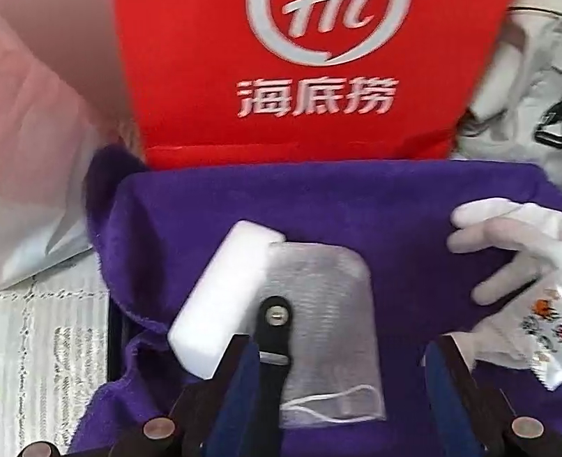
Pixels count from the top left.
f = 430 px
What's the distance from my viewpoint to the spot at pixel <81, 198>? Measure in cm. A rough figure will do.
=> 26 cm
please estimate depth for the spot at pixel <251, 260>
Measure in cm. A rough figure will do.
=> 22 cm
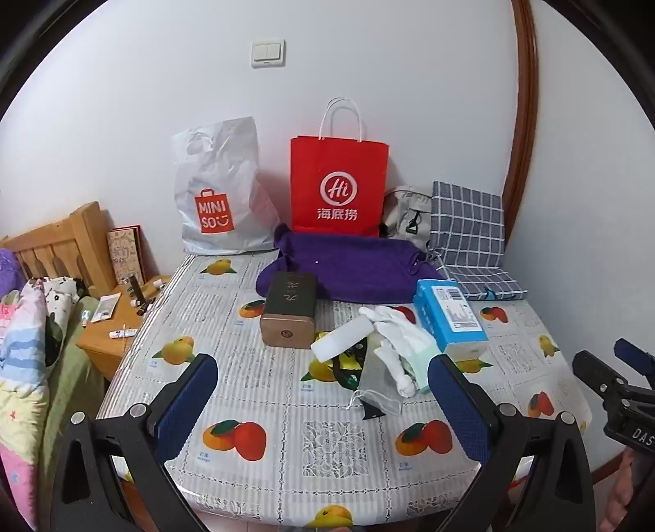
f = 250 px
What's the distance from my viewpoint to the spot at pixel <436, 300>? Measure in cm. A rough figure will do.
=> 41 cm
please estimate depth for the spot at pixel <335, 464>
Measure in cm. A rough figure will do.
=> 24 cm
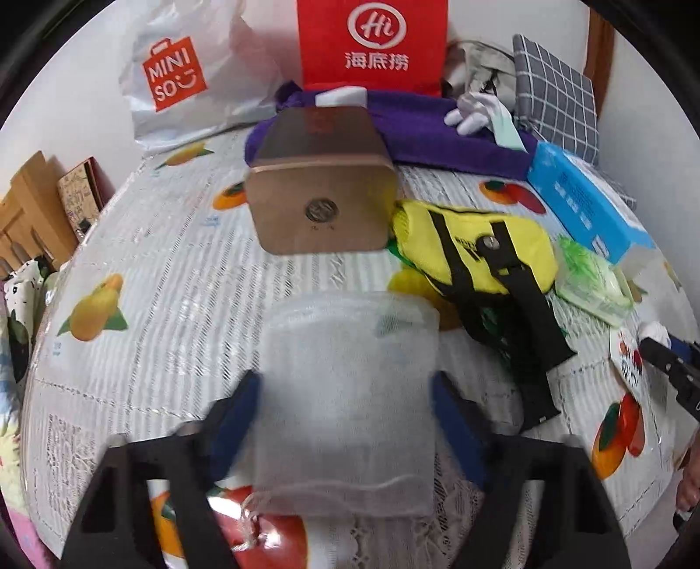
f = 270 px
What's the distance from my viewpoint to the spot at pixel <261, 166>? Measure in cm. A rough figure will do.
=> 12 cm
please estimate depth for the spot at pixel <235, 374>
Measure in cm. A rough figure will do.
=> 12 cm
